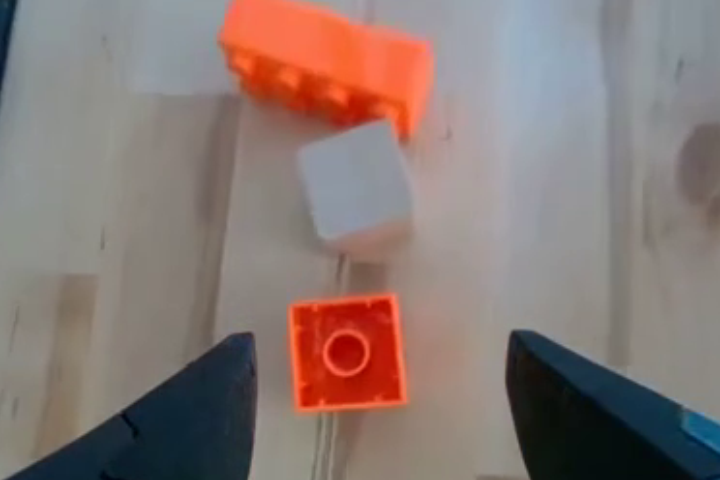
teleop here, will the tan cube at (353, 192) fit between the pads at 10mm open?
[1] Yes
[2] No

[2] No

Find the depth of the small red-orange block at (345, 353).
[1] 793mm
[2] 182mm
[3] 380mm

[2] 182mm

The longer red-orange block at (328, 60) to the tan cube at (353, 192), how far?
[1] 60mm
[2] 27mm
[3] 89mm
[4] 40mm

[4] 40mm

